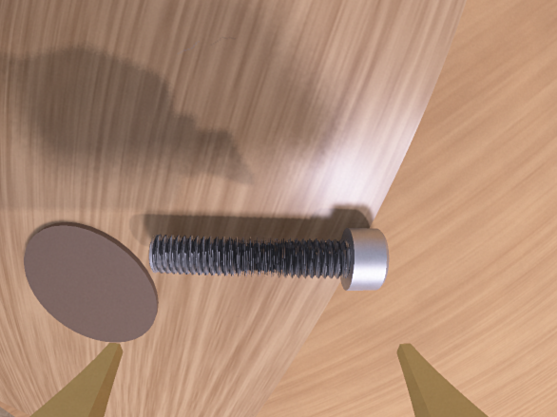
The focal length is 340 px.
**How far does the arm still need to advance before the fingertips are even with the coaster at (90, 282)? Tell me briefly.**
8.1 centimetres or so.

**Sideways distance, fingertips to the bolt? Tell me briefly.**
About 1.8 centimetres right, I think.

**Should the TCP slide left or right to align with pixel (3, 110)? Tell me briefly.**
Left, that's it.

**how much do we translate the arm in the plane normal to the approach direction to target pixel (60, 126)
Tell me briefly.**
Shift 10.1 centimetres left and 5.4 centimetres up.

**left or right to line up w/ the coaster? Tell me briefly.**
I'd say left.

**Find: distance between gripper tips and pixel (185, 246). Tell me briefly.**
Approximately 7.5 centimetres.

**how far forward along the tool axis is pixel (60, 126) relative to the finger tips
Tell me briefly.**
It's 8.5 centimetres.

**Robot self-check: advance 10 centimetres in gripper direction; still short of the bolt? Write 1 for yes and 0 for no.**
0

